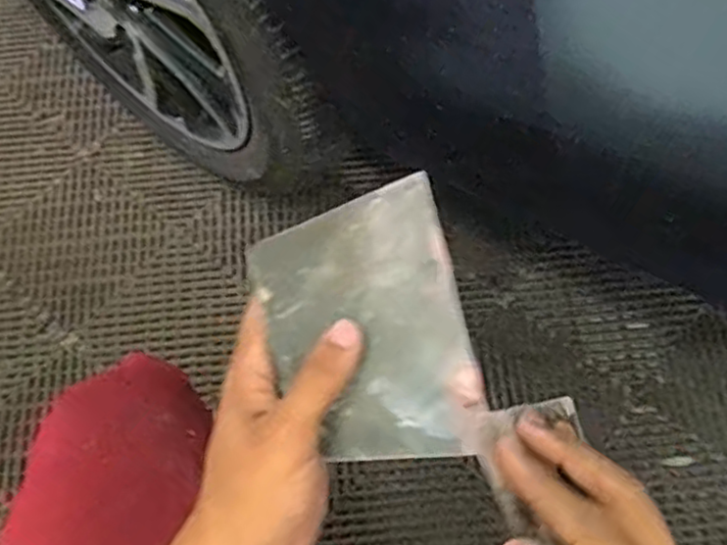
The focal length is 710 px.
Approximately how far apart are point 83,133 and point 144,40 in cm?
32.2

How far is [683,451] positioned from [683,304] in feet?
0.62

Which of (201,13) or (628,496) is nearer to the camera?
(628,496)

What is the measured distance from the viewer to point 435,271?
14.43 inches

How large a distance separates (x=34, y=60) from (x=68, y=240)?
0.33 metres

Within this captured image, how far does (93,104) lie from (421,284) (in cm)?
87.5

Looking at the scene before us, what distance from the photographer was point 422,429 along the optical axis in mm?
351

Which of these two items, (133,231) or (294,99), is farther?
(133,231)

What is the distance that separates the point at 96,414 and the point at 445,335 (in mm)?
329

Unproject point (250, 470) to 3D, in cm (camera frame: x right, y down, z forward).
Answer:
(-5.2, 9.1, 32.5)

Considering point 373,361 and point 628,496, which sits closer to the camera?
point 628,496

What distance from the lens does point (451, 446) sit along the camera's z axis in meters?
0.35

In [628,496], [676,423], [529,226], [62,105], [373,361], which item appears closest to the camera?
[628,496]

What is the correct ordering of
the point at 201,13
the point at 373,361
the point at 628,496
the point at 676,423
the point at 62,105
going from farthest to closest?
the point at 62,105 → the point at 676,423 → the point at 201,13 → the point at 373,361 → the point at 628,496

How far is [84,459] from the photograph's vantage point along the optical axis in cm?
53.8

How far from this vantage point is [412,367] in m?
0.36

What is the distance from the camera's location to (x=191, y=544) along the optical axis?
32.9 centimetres

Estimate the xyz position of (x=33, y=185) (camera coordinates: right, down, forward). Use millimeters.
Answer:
(-474, -125, 1017)

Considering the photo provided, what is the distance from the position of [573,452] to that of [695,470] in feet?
2.02

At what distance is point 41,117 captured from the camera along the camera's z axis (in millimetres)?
1064

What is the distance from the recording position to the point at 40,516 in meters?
0.52

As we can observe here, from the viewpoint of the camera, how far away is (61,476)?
1.753 ft

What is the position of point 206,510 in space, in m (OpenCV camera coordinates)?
(-0.074, 0.111, 0.332)
